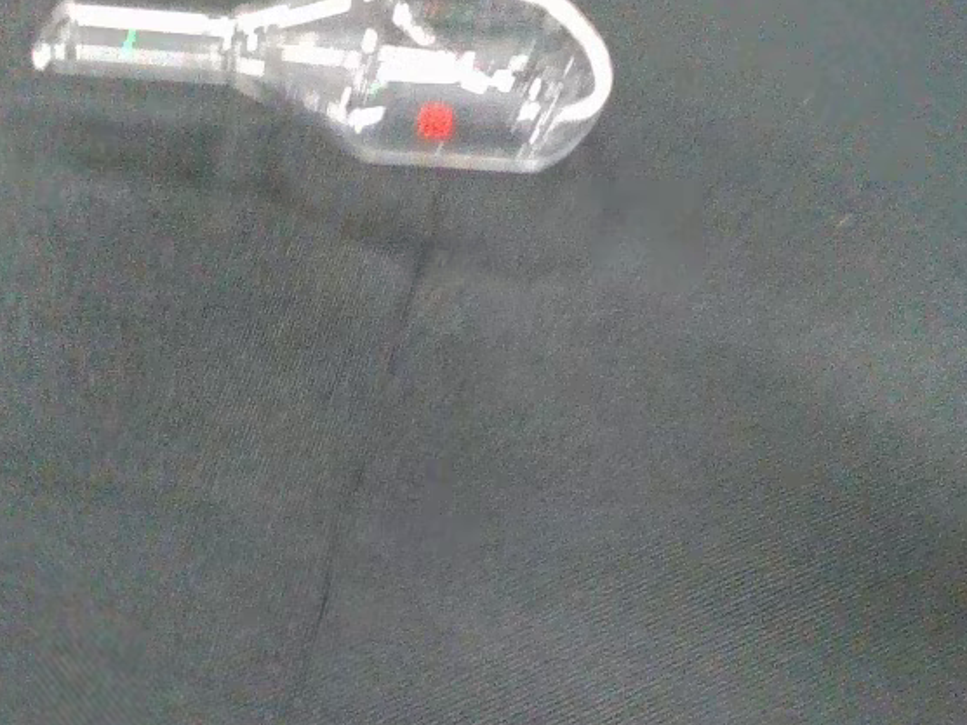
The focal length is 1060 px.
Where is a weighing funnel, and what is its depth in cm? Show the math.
Location: (381, 65)
Edge pixels: (34, 36), (612, 74)
Size in pixels = √((612 - 34)² + (74 - 36)²) = 579 px
Actual size ≈ 11.4 cm
Distance from the camera = focal length · actual size / size in pixels = 1060 · 11.4 / 579 = 20.9 cm
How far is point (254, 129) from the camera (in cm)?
21.1
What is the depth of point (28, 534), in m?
0.16
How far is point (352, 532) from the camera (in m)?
0.17
